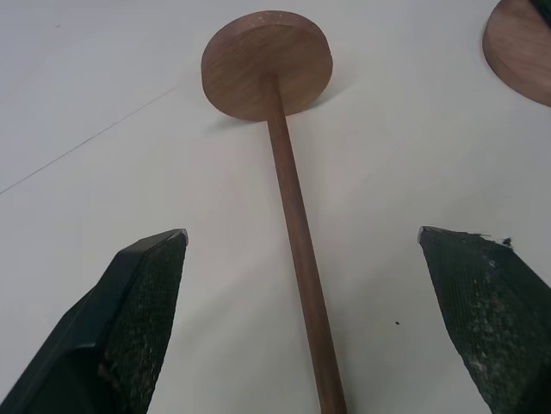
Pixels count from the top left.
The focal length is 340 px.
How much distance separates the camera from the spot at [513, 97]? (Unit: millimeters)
238 mm
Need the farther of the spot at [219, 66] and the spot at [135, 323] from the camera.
the spot at [219, 66]
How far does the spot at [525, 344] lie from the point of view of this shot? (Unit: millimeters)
61 mm
